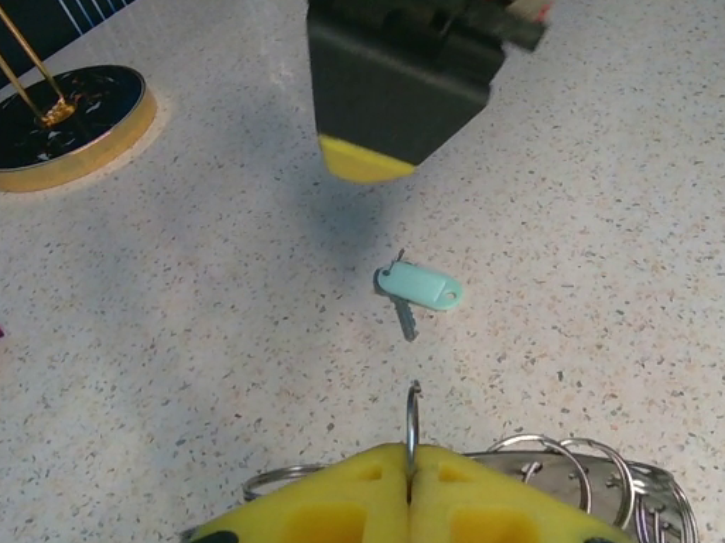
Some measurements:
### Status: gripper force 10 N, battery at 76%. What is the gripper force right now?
The gripper force is 10 N.

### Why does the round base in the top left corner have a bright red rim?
The rim of that round base is actually gold, not red.

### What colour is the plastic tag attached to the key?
The tag is a pale mint green.

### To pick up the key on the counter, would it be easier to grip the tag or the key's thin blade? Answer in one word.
Tag

